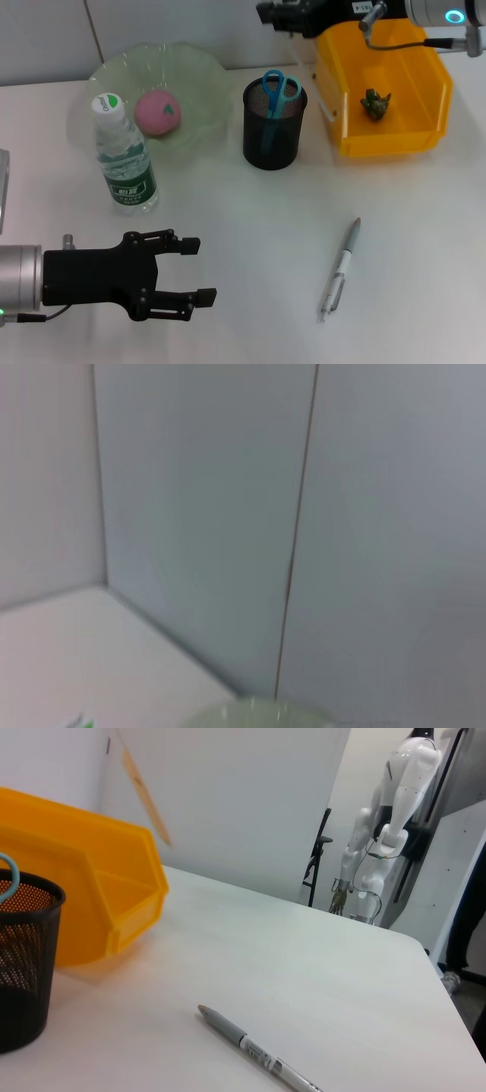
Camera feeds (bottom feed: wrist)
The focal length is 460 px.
How long would a straight line from the pen holder @ 23,964 to pixel 386,869 be (centimeters)? Answer: ~174 centimetres
How far back from the lens is the pen holder @ 23,964 (centimeters)? Answer: ~30 centimetres
camera to pixel 148,998 distance pls
Measure in centimeters. Answer: ~42 centimetres
what is distance between pixel 239,916 and pixel 148,998
Measure in centimeters. Answer: ~28 centimetres
